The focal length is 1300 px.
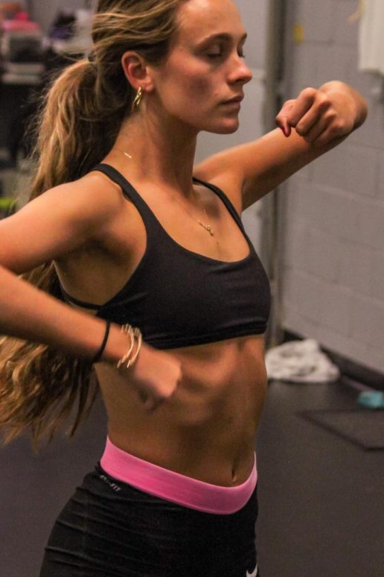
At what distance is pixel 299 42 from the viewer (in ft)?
21.0

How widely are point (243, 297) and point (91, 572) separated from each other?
17.9 inches

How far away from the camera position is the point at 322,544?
4194mm

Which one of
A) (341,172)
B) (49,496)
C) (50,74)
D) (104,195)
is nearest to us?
(104,195)

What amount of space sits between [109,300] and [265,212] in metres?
4.81

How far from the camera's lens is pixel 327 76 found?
243 inches

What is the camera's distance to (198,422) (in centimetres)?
191

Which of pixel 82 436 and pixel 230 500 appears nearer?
pixel 230 500

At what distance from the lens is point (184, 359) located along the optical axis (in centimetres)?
188

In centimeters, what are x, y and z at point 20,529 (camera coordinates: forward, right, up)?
(419, -55, -77)

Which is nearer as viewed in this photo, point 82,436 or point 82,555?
point 82,555

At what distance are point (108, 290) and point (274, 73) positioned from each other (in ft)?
15.6

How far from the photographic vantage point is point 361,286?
19.7ft

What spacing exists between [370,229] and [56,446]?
1.80 m

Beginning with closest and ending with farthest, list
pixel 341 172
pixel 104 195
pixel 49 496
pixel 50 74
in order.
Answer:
pixel 104 195, pixel 50 74, pixel 49 496, pixel 341 172

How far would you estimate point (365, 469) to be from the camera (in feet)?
16.3

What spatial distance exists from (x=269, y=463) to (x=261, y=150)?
288 centimetres

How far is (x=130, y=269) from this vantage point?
1.86m

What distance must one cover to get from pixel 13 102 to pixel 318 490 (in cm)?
643

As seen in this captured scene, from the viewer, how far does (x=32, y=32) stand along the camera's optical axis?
984cm

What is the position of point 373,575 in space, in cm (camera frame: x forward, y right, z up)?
(397, 55, -86)

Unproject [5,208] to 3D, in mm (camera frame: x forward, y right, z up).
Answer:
(9101, -1306, 560)
